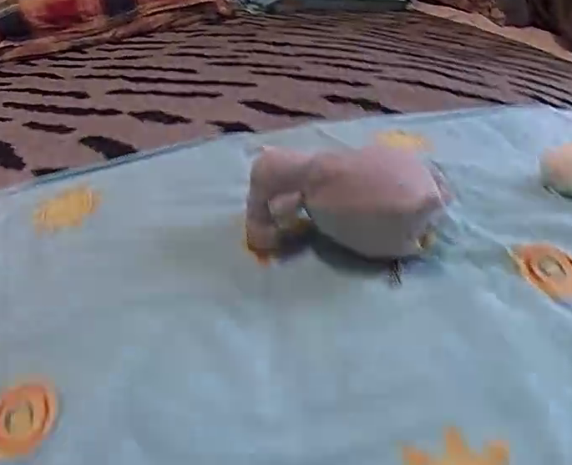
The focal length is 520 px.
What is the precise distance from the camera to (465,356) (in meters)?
0.217

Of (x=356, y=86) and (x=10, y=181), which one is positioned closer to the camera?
(x=10, y=181)

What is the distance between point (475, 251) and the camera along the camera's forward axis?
0.944 ft

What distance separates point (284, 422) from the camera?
0.626ft

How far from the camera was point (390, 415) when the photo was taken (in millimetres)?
191

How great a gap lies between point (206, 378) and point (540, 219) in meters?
0.238

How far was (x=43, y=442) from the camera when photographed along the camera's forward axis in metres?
0.185

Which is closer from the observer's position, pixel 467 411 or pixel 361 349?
pixel 467 411

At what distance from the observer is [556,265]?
272 mm

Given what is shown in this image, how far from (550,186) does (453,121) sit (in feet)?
0.571

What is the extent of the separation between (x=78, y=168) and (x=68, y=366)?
11.13 inches

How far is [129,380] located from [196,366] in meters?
0.031

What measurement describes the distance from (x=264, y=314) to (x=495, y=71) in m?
0.741

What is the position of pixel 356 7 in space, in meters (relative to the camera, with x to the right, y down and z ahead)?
(0.190, -0.709, 1.484)

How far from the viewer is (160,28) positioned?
127.5cm

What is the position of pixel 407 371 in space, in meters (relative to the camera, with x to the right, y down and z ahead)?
(0.052, 0.060, 0.211)

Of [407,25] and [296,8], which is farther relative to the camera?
[296,8]

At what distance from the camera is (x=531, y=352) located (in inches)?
8.45

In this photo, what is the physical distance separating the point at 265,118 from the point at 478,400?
0.399 metres

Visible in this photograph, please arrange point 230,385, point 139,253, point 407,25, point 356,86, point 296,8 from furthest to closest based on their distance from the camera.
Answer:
point 296,8 → point 407,25 → point 356,86 → point 139,253 → point 230,385

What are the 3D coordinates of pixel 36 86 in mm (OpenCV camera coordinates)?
(-495, -306, 907)

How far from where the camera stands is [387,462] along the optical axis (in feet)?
0.561

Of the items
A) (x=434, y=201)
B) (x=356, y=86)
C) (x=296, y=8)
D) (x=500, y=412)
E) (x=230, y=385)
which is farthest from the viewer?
(x=296, y=8)
